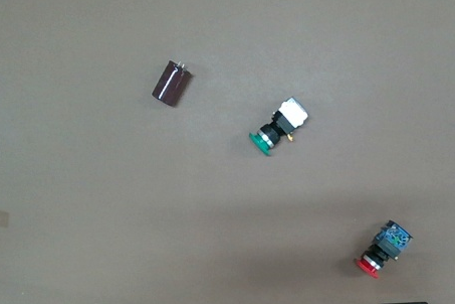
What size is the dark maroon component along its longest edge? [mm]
Roughly 53 millimetres at its longest.

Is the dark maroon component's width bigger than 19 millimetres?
yes

